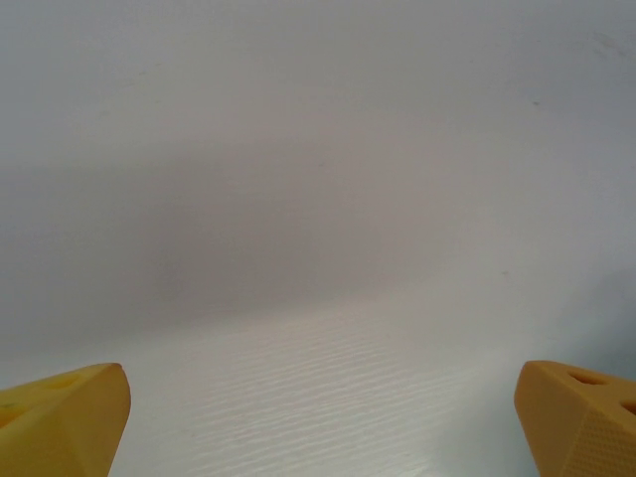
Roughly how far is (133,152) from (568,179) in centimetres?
28.1

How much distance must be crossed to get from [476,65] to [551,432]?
0.262m

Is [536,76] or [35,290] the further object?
[536,76]

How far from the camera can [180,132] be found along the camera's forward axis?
0.215 meters

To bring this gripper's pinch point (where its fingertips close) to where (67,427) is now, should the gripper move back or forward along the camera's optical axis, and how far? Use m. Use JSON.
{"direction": "back", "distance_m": 0.021}

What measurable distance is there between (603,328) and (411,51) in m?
0.221

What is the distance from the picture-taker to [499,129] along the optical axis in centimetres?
26.6

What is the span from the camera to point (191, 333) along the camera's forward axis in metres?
0.193

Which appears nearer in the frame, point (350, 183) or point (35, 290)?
point (35, 290)

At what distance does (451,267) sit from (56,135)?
230mm

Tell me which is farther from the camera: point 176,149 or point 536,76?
point 536,76

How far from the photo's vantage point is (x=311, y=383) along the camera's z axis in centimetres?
20.0

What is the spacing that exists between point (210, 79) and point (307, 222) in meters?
0.102

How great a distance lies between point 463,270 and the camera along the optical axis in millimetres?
235

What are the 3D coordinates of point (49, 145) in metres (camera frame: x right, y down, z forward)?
(-0.137, -0.048, 0.199)

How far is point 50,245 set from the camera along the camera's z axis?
18.8 centimetres

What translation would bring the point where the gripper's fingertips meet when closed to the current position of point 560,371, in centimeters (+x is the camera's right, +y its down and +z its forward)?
(5.1, -0.6, -1.0)

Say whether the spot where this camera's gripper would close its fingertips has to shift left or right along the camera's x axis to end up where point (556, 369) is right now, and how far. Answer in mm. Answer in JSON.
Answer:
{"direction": "right", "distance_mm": 50}

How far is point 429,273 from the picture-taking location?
0.229 m

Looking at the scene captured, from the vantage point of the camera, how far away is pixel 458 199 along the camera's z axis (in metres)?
0.246

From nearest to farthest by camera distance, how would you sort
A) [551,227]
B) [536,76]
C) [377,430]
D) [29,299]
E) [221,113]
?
1. [29,299]
2. [377,430]
3. [221,113]
4. [551,227]
5. [536,76]

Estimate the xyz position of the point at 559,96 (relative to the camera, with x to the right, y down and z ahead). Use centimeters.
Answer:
(18.2, -10.5, 28.6)

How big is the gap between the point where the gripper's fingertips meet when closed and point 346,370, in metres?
0.118

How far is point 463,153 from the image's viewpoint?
255 mm

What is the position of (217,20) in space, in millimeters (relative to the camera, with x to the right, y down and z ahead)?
(-60, -134, 237)

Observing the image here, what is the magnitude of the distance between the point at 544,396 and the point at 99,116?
22.9 centimetres

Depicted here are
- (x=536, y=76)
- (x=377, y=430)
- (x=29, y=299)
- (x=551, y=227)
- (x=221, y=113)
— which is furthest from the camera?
(x=536, y=76)
